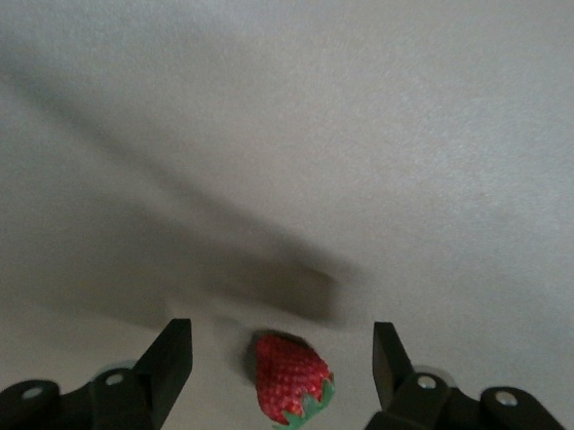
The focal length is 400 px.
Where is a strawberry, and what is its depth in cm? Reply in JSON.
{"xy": [294, 377], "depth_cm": 15.4}
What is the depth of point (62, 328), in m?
0.160
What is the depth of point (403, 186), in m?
0.158
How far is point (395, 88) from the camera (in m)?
0.149
